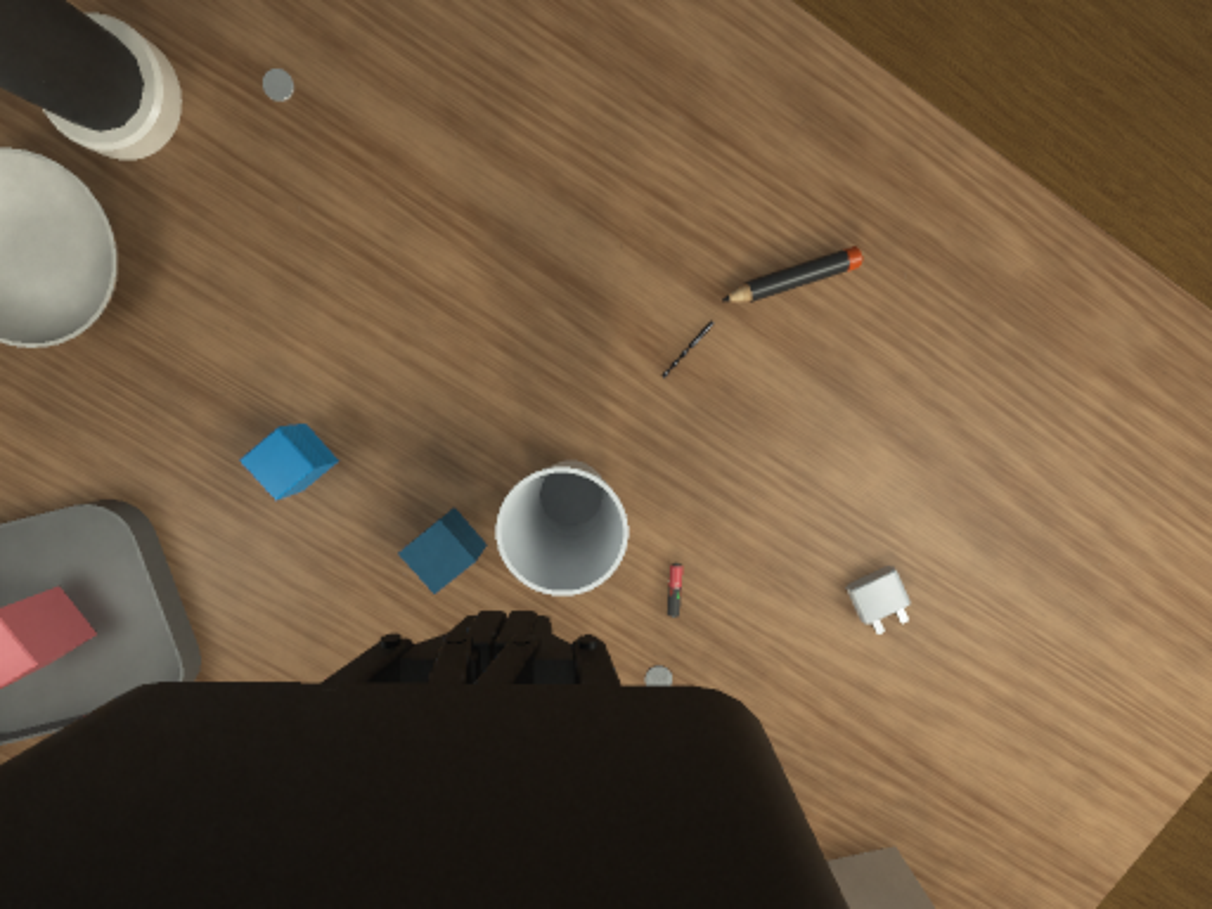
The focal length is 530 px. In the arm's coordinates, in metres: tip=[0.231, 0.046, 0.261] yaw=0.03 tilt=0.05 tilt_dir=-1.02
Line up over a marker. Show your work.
Marker: at (798, 275)
Where the gripper would land: (567, 470)
Error right in the image ≈ 0.177 m
Error up in the image ≈ 0.151 m
Image right, in the arm's axes = (cos(yaw), sin(yaw)) = (cos(0.03), sin(0.03)) = (1.000, 0.030)
Image up, in the arm's axes = (-sin(yaw), cos(yaw)) = (-0.030, 1.000)
Move = error right × image right + error up × image up = 0.177 × (1.000, 0.030) + 0.151 × (-0.030, 1.000) = (0.172, 0.156) m
Goal = tip + move = (0.231, 0.046) + (0.172, 0.156) = (0.403, 0.202) m
Length of the move = √(0.172² + 0.156²) = 0.232 m
Lined up to begin with (within 0.02 m)? 0.232 ≥ 0.02, so no
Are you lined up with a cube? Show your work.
Cube: at (289, 460)
Where the gripper would land: (567, 470)
Error right in the image ≈ -0.203 m
Error up in the image ≈ 0.014 m
Image right, in the arm's axes = (cos(yaw), sin(yaw)) = (cos(0.03), sin(0.03)) = (1.000, 0.030)
Image up, in the arm's axes = (-sin(yaw), cos(yaw)) = (-0.030, 1.000)
Move = error right × image right + error up × image up = -0.203 × (1.000, 0.030) + 0.014 × (-0.030, 1.000) = (-0.203, 0.008) m
Goal = tip + move = (0.231, 0.046) + (-0.203, 0.008) = (0.028, 0.054) m
Length of the move = √((-0.203)² + 0.008²) = 0.203 m
Lined up (within 0.02 m)? 0.203 ≥ 0.02, so no
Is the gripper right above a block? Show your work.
Block: at (443, 550)
Where the gripper would land: (567, 470)
Error right in the image ≈ -0.093 m
Error up in the image ≈ -0.054 m
Image right, in the arm's axes = (cos(yaw), sin(yaw)) = (cos(0.03), sin(0.03)) = (1.000, 0.030)
Image up, in the arm's axes = (-sin(yaw), cos(yaw)) = (-0.030, 1.000)
Move = error right × image right + error up × image up = -0.093 × (1.000, 0.030) + (-0.054) × (-0.030, 1.000) = (-0.091, -0.057) m
Goal = tip + move = (0.231, 0.046) + (-0.091, -0.057) = (0.140, -0.011) m
Length of the move = √((-0.091)² + (-0.057)²) = 0.107 m
Lined up (within 0.02 m)? 0.107 ≥ 0.02, so no
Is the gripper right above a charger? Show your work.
Charger: at (879, 597)
Where the gripper would land: (567, 470)
Error right in the image ≈ 0.257 m
Error up in the image ≈ -0.107 m
Image right, in the arm's axes = (cos(yaw), sin(yaw)) = (cos(0.03), sin(0.03)) = (1.000, 0.030)
Image up, in the arm's axes = (-sin(yaw), cos(yaw)) = (-0.030, 1.000)
Move = error right × image right + error up × image up = 0.257 × (1.000, 0.030) + (-0.107) × (-0.030, 1.000) = (0.260, -0.099) m
Goal = tip + move = (0.231, 0.046) + (0.260, -0.099) = (0.491, -0.053) m
Length of the move = √(0.260² + (-0.099)²) = 0.278 m
Lined up (within 0.02 m)? 0.278 ≥ 0.02, so no
